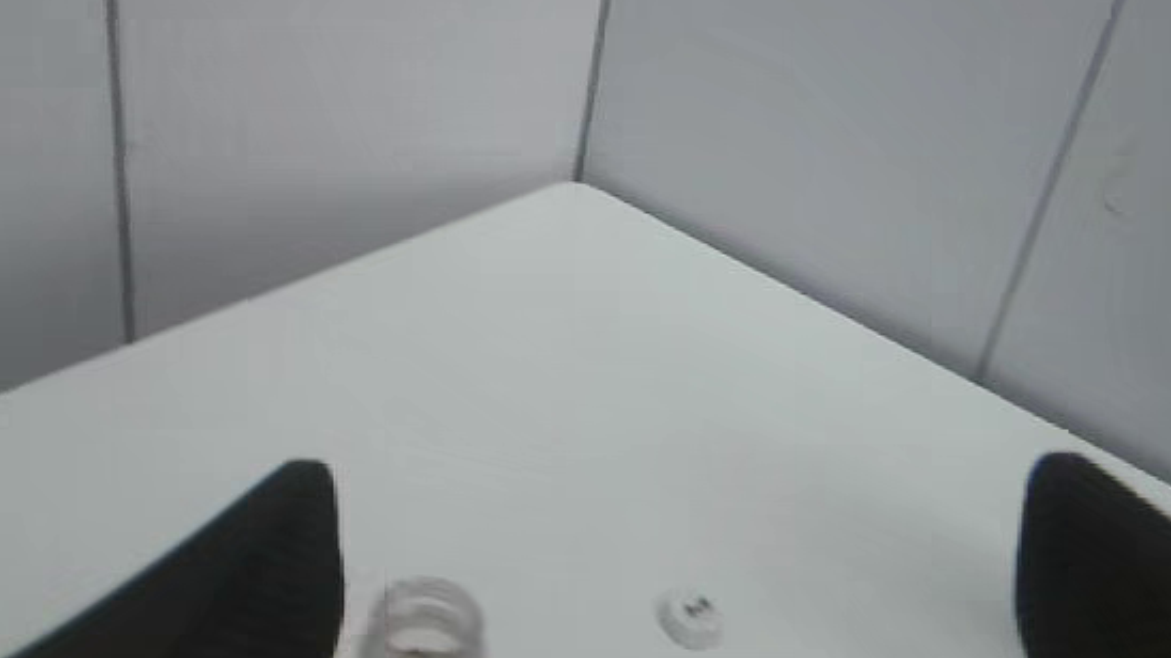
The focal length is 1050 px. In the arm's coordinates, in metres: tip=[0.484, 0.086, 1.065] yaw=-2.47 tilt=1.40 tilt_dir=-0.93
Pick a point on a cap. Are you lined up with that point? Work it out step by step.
Cap: pixel (695, 614)
Spot straight below the gripper: below the picture
Error right in the picture ~ 0.068 m
Error up in the picture ~ 0.263 m
Picture right, in the arm's axes = (cos(yaw), sin(yaw)) = (cos(-2.47), sin(-2.47)) = (-0.783, -0.622)
Picture up, in the arm's axes = (-sin(yaw), cos(yaw)) = (0.622, -0.783)
Move = error right * picture right + error up * picture up = 0.068 * (-0.783, -0.622) + 0.263 * (0.622, -0.783) = (0.110, -0.248) m
Goal = tip + move = (0.484, 0.086) + (0.110, -0.248) = (0.594, -0.162) m
Length of the move = sqrt(0.110**2 + (-0.248)**2) = 0.271 m
Lined up (within 0.02 m)? 0.271 >= 0.02, so no
